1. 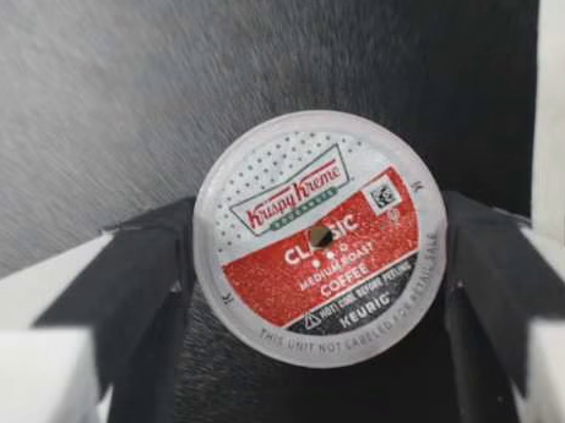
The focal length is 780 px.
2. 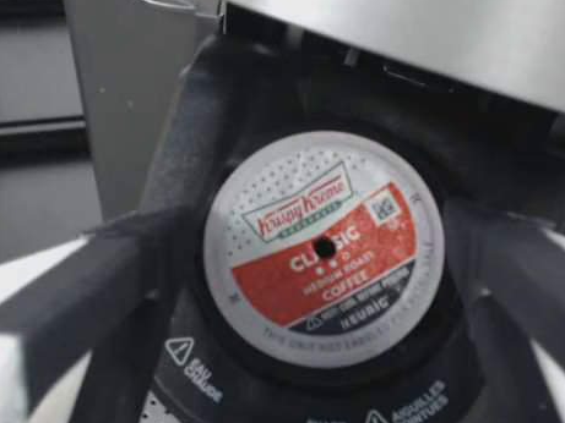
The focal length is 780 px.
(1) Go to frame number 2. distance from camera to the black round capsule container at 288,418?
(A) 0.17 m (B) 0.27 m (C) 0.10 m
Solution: A
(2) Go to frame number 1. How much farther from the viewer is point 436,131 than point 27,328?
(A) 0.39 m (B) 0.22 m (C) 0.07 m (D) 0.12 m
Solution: D
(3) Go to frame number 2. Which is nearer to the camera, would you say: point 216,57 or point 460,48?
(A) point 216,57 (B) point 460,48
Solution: B
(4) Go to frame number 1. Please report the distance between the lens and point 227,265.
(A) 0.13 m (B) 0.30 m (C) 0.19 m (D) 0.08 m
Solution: A
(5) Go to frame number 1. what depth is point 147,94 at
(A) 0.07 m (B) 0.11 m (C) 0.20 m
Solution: C
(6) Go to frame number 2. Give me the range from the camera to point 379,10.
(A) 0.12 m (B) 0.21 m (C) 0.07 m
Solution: A
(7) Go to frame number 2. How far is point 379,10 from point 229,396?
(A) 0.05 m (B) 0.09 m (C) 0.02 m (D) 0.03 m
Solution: B
